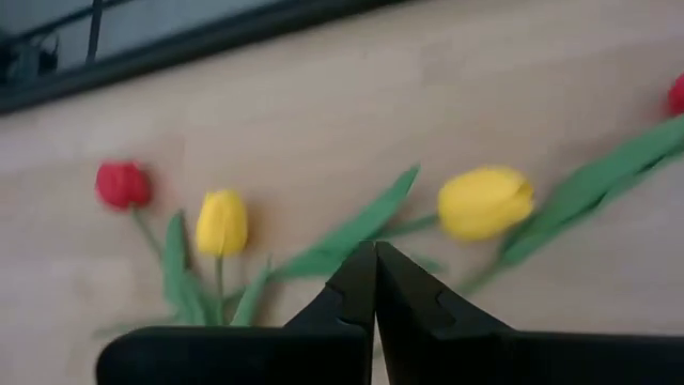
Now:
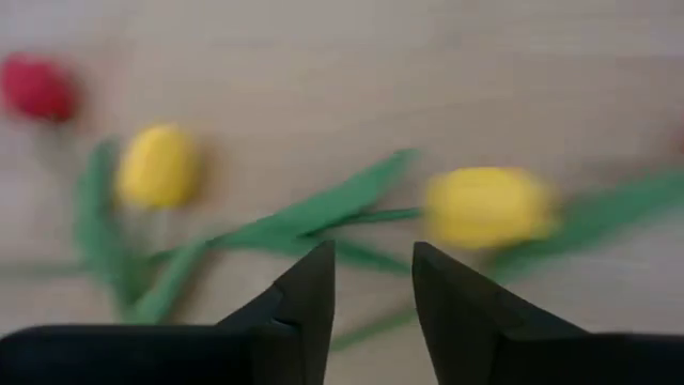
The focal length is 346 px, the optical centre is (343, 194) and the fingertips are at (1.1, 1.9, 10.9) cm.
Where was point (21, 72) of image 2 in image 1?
[111, 173]
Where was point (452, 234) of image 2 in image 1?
[461, 229]
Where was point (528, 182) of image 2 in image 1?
[510, 171]
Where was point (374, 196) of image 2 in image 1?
[393, 210]
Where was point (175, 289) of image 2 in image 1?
[250, 318]
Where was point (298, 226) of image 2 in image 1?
[338, 248]
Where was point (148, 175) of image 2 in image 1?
[213, 231]
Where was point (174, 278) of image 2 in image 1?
[246, 310]
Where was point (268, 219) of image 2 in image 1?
[313, 247]
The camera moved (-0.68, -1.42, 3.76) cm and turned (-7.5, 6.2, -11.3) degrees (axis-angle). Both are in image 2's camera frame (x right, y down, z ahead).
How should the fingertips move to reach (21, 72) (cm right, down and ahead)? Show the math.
Same point in image 1: (111, 173)
Lens distortion: small
Without the rotation = (111, 173) rotated by (7.5, -6.2, 11.3) degrees = (60, 69)
Disparity in x = 60 − 21 = 39 px
Pixels from centre = 60 − 343 = -283 px
Depth = (focal length × move right − pixels from centre × move ahead) / disparity = (346 × (-0.68) − (-283) × 3.76) / 39 = (-235.28 − (-1064.08)) / 39 = 828.8 / 39 = 21.3 cm
Right of the camera ≈ -20.0 cm
Down from the camera ≈ -7.6 cm
From the fingertips = (right, down, depth) − fingertips = (-20.0, -7.6, 21.3) − (1.1, 1.9, 10.9) = (-21.1, -9.5, 10.4) cm
Is that point where the fingertips would close? no
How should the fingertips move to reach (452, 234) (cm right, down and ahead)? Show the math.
Same point in image 1: (461, 229)
Lens distortion: small
Without the rotation = (461, 229) rotated by (7.5, -6.2, 11.3) degrees = (416, 201)
Disparity in x = 416 − 452 = -36 px
Pixels from centre = 416 − 343 = 73 px
Depth = (focal length × move right − pixels from centre × move ahead) / disparity = (346 × (-0.68) − 73 × 3.76) / (-36) = (-235.28 − 274.48) / (-36) = -509.76 / (-36) = 14.2 cm
Right of the camera = (x − centre x) × depth / focal length = (452 − 343) × 14.2 / 346 = 4.5 cm
Down from the camera = (y − centre y) × depth / focal length = (234 − 194) × 14.2 / 346 = 1.6 cm
From the fingertips = (right, down, depth) − fingertips = (4.5, 1.6, 14.2) − (1.1, 1.9, 10.9) = (3.4, -0.3, 3.3) cm
Is that point where the fingertips would close? no
